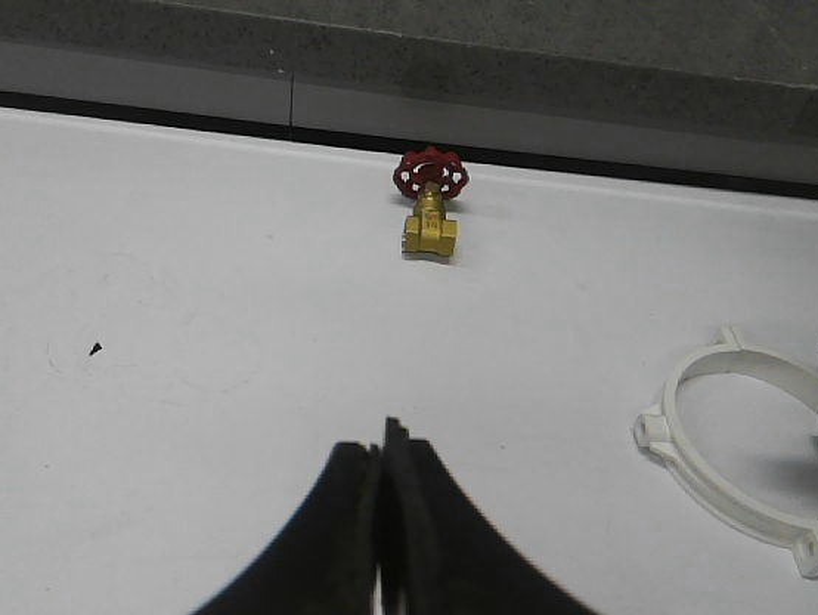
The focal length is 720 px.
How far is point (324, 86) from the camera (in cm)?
54.1
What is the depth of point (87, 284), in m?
0.441
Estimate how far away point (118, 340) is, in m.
0.412
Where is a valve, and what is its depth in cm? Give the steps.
Pixel: (431, 176)
Edge pixels: (423, 252), (434, 148)
Span in the image = sqrt((434 - 423)**2 + (252 - 148)**2) = 105 px
Actual span ~ 7.3 cm
Depth = focal length * actual span / span in the image = 720 * 7.3 / 105 = 50.1 cm
